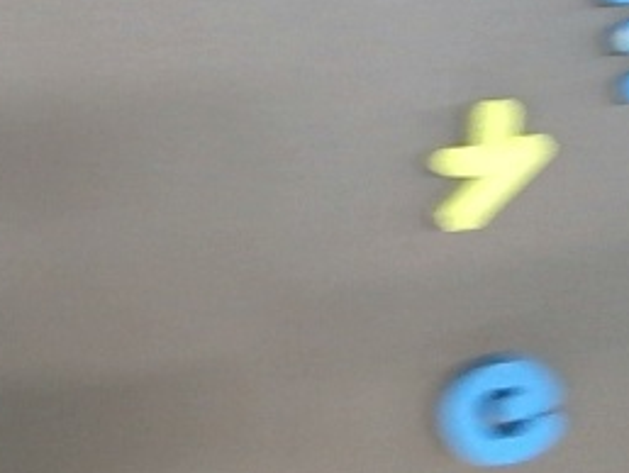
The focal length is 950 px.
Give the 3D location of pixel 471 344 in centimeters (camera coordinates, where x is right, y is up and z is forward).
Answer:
(4.5, -3.1, 28.3)

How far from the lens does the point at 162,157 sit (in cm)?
25.5

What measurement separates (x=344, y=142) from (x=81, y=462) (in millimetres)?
119

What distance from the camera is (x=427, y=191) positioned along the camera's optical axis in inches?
10.60

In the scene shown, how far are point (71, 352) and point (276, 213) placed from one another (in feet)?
0.230

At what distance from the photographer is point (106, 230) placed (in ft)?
0.845

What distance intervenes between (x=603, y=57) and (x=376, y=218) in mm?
76

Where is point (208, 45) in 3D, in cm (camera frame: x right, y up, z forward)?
(-2.9, 5.1, 25.0)

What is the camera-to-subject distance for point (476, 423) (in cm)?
28.1

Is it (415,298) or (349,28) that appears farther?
(415,298)

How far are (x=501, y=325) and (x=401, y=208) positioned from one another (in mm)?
46

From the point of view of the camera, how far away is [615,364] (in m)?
0.291

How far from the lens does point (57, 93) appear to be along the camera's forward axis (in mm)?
246

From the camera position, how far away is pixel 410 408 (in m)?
0.284

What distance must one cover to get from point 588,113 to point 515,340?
6.8 cm

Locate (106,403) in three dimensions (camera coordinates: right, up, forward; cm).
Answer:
(-6.0, -4.8, 26.9)

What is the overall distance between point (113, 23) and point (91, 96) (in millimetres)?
20

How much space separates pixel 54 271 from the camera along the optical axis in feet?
0.846

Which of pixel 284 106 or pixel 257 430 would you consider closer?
pixel 284 106

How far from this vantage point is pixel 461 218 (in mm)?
265

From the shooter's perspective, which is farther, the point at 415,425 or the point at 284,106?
the point at 415,425
